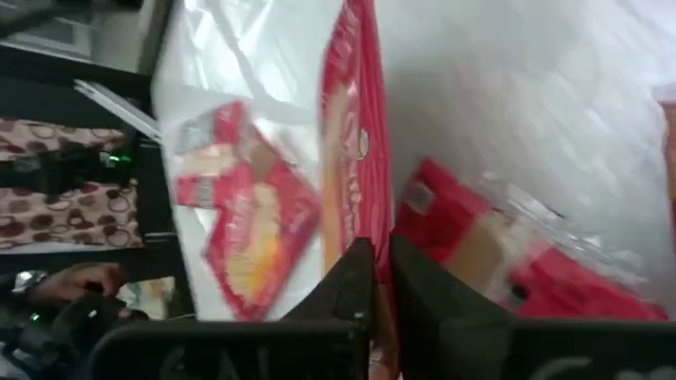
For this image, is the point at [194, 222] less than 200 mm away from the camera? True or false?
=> False.
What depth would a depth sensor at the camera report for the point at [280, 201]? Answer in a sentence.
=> The point at [280, 201] lies at roughly 255 mm from the camera.
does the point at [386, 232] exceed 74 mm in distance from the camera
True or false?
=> True.
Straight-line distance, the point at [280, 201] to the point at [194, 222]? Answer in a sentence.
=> The direct distance between the point at [280, 201] and the point at [194, 222] works out to 204 mm.
